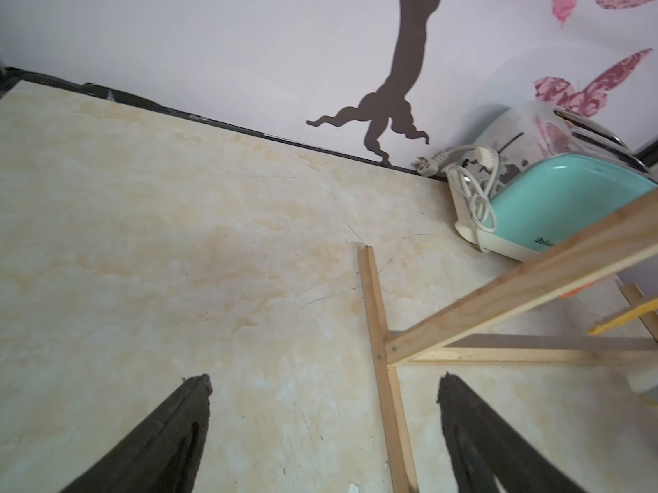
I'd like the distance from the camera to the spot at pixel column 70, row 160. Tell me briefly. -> 317 mm.
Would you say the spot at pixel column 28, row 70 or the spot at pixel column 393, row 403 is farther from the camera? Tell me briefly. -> Looks like the spot at pixel column 28, row 70.
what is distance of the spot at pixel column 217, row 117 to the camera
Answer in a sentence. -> I'd estimate 460 mm.
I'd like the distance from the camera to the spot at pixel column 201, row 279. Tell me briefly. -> Around 301 mm.
